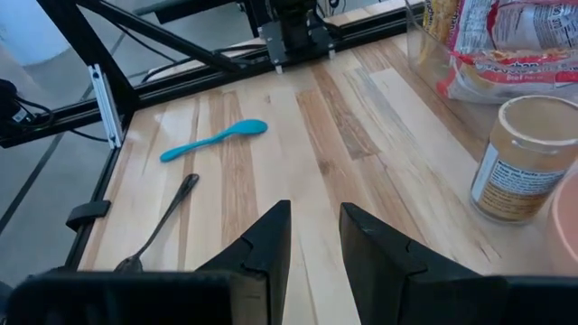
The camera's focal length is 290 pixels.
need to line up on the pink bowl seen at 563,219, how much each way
right 18.9 centimeters / down 5.7 centimeters
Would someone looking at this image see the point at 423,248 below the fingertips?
yes
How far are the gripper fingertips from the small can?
20.1 centimeters
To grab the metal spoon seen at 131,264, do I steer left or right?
left
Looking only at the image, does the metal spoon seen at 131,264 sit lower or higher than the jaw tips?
lower
